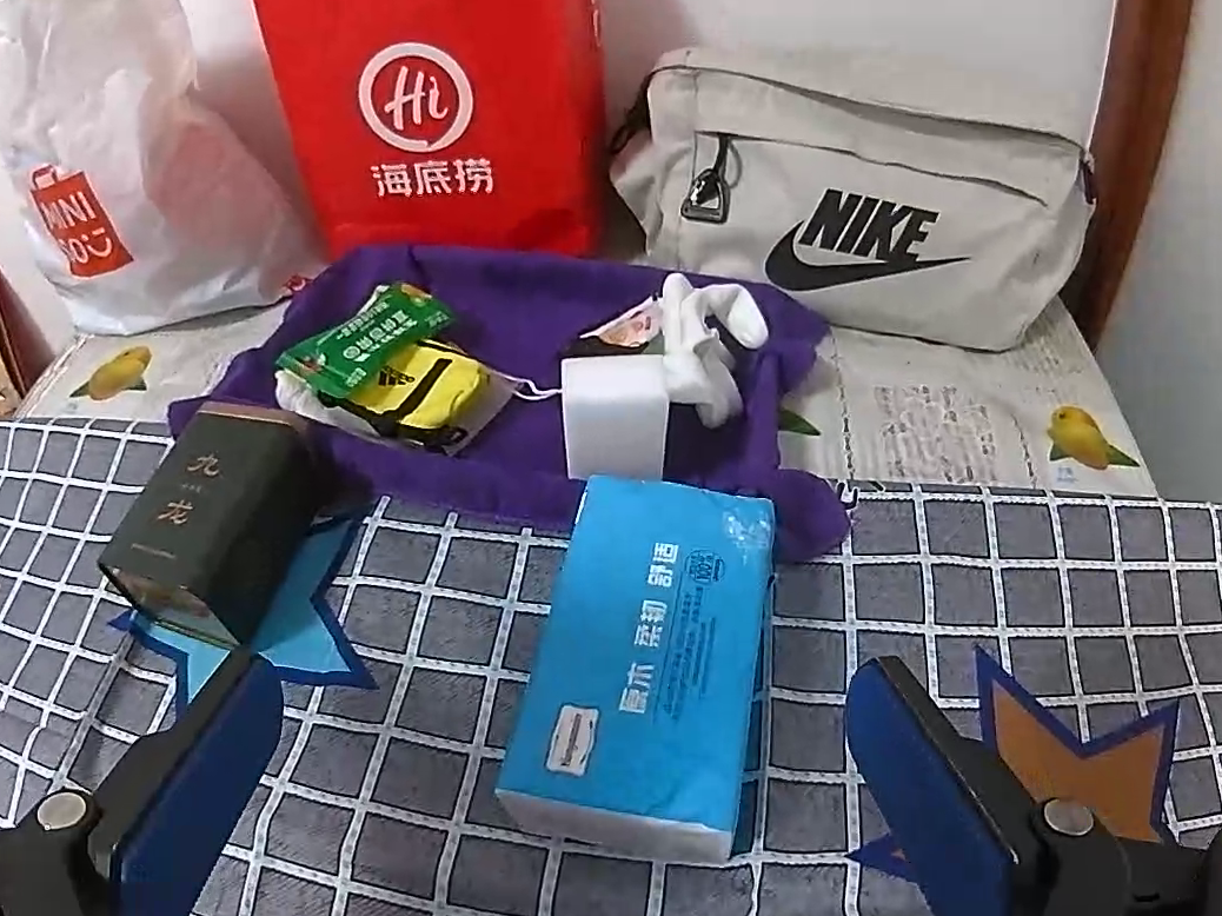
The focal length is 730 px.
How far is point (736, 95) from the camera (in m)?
0.442
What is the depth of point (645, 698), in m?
0.256
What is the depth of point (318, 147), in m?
0.500
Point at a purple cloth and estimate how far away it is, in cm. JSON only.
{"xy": [520, 307], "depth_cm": 52.2}
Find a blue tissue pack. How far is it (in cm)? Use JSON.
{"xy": [624, 749], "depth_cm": 24.4}
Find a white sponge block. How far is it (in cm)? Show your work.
Location: (611, 398)
Edge pixels: (563, 417), (668, 417)
Size in the image = 668 - 563 = 105 px
Physical size ≈ 5.0 cm
Distance = focal length * physical size / size in the image = 730 * 5.0 / 105 = 34.8 cm
